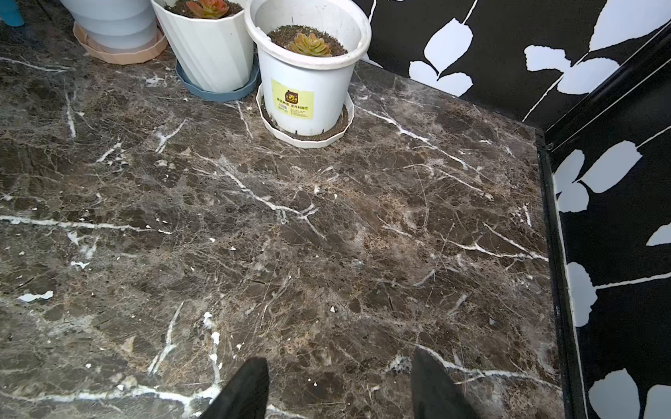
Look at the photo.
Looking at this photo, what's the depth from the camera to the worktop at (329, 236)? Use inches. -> The camera is 15.1in from the worktop at (329, 236).
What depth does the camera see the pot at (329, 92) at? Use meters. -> Around 0.385m.
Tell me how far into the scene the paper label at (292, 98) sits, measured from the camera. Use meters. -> It's about 0.384m away.
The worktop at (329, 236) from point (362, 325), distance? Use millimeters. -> 118mm or so.
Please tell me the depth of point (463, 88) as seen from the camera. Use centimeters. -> Point (463, 88) sits about 59.4cm away.
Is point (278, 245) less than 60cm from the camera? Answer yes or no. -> yes
